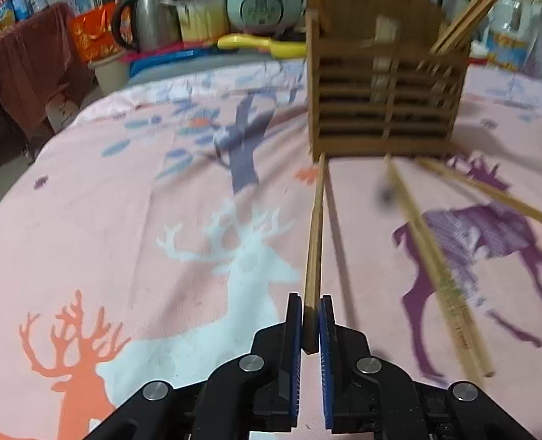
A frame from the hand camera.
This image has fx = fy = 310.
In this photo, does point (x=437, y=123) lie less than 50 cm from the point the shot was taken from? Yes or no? Yes.
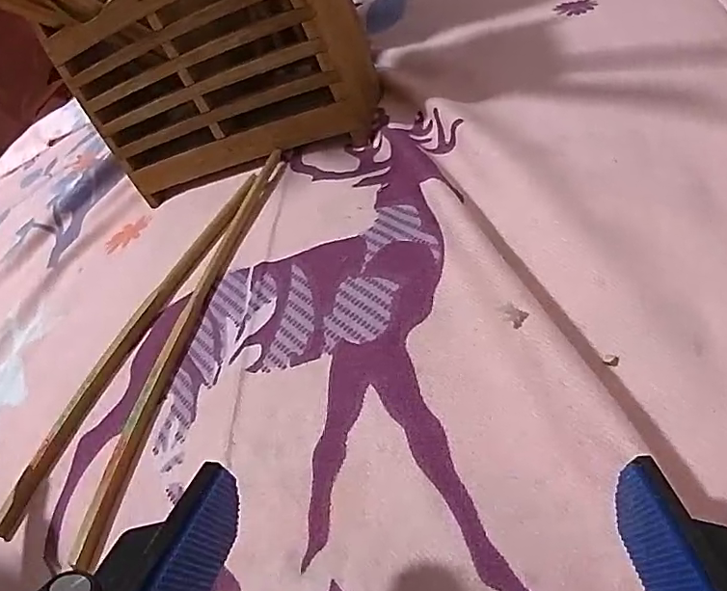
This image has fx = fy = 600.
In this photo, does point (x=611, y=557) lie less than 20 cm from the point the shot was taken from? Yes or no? Yes.
